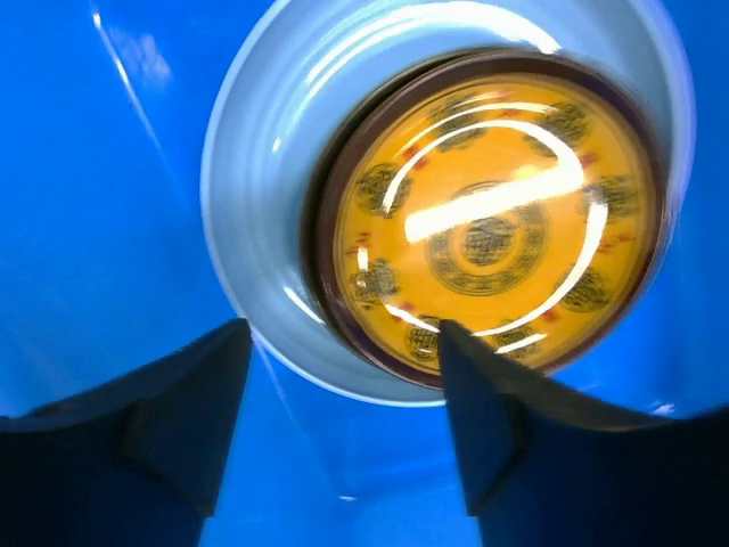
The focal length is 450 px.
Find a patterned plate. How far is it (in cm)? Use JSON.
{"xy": [492, 202], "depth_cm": 19.7}
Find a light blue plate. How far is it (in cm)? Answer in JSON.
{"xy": [314, 56], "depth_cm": 16.2}
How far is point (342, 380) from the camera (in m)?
0.214
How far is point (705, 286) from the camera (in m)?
0.236
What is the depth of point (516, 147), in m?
0.186
